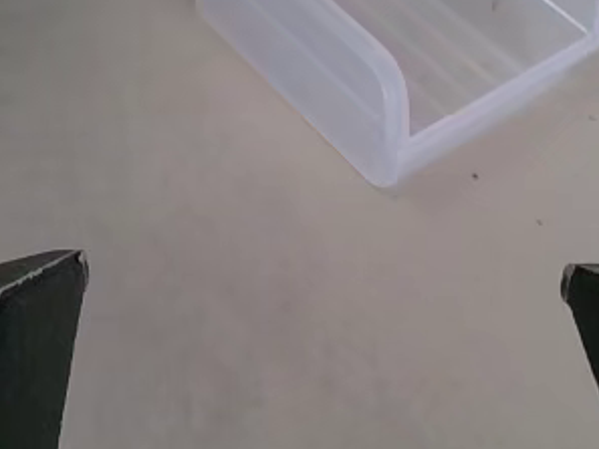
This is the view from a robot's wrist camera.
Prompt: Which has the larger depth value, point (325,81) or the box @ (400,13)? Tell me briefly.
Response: I think the box @ (400,13).

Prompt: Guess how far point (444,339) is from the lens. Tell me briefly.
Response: Point (444,339) sits about 20.1 cm away.

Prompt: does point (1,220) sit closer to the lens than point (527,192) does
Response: Yes.

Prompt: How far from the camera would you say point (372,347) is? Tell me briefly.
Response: About 19.5 cm.

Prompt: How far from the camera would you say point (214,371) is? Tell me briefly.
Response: Roughly 18.3 cm.

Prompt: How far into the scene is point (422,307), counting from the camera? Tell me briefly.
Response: Approximately 20.5 cm.

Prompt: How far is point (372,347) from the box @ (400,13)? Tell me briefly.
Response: ~13.0 cm

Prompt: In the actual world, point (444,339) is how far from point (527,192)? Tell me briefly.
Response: About 6.1 cm apart.

